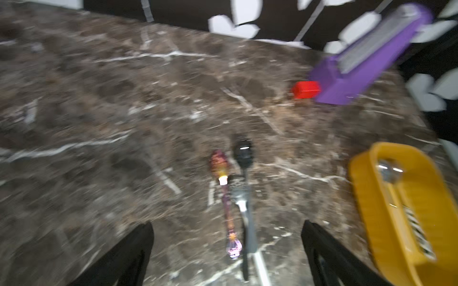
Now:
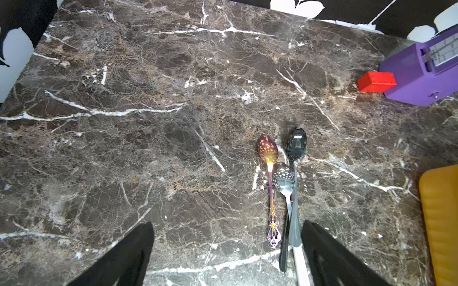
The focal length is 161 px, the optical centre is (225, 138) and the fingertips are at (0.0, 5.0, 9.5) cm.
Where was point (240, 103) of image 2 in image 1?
[189, 122]
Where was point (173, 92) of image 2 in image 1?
[117, 121]
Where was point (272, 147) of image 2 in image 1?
[223, 160]
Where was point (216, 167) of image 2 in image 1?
[170, 190]
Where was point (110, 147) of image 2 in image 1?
[43, 192]
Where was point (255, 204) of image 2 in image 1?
[213, 219]
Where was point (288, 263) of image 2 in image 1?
[250, 270]
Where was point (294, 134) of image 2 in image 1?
[239, 145]
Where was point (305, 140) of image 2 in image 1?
[252, 149]
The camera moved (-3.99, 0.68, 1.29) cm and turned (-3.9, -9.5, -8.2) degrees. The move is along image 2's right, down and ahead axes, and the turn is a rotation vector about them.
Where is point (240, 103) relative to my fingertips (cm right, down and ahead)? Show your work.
Same point in image 1: (189, 122)
Lens distortion: small
Corrected for the turn = (189, 122) rotated by (3.9, 9.5, 8.2) degrees = (219, 108)
Disparity in x = 219 - 240 = -21 px
Pixels from centre = 219 - 225 = -6 px
Depth = (focal length × move right - pixels from centre × move ahead) / disparity = (161 × (-3.99) - (-6) × 1.29) / (-21) = (-642.39 - (-7.74)) / (-21) = -634.65 / (-21) = 30.2 cm
Right of the camera ≈ 2.8 cm
Down from the camera ≈ -6.3 cm
Offset = (right, down, depth) - fingertips = (2.8, -6.3, 30.2) - (0.0, 5.0, 9.5) = (2.8, -11.3, 20.7) cm
If I closed now, would that point be between the fingertips? no
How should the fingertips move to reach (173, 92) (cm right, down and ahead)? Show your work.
Same point in image 1: (117, 121)
Lens distortion: small
Corrected for the turn = (117, 121) rotated by (3.9, 9.5, 8.2) degrees = (155, 100)
Disparity in x = 155 - 173 = -18 px
Pixels from centre = 155 - 225 = -70 px
Depth = (focal length × move right - pixels from centre × move ahead) / disparity = (161 × (-3.99) - (-70) × 1.29) / (-18) = (-642.39 - (-90.3)) / (-18) = -552.09 / (-18) = 30.7 cm
Right of the camera ≈ -9.8 cm
Down from the camera ≈ -8.3 cm
Offset = (right, down, depth) - fingertips = (-9.8, -8.3, 30.7) - (0.0, 5.0, 9.5) = (-9.8, -13.3, 21.2) cm
If I closed now, would that point be between the fingertips? no
